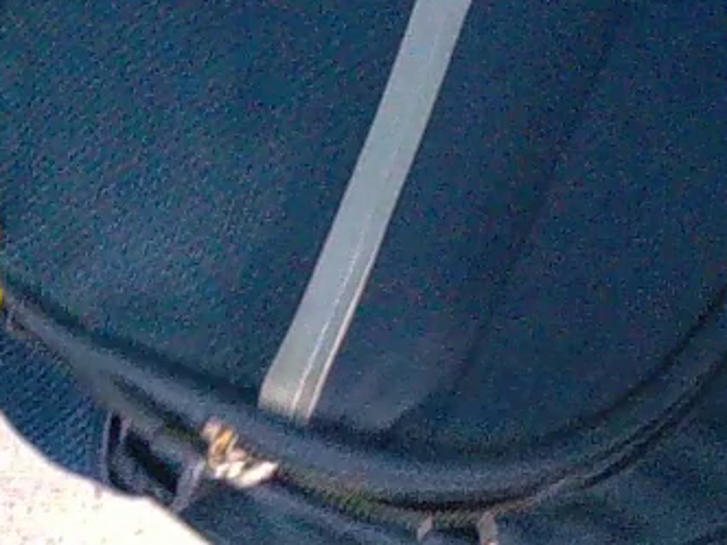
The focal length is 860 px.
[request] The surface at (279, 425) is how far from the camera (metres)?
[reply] The camera is separated from the surface at (279, 425) by 0.141 m.
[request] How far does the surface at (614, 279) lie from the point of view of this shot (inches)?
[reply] The estimated depth of the surface at (614, 279) from the camera is 4.9 in.
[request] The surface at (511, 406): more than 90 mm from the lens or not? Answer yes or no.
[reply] yes
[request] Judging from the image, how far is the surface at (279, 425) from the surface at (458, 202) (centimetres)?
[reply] Between the surface at (279, 425) and the surface at (458, 202), the distance is 4.7 cm.
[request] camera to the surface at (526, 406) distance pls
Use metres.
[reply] The surface at (526, 406) sits 0.131 m from the camera.
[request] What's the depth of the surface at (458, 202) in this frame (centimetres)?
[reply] The surface at (458, 202) appears at a camera distance of 13.3 cm.
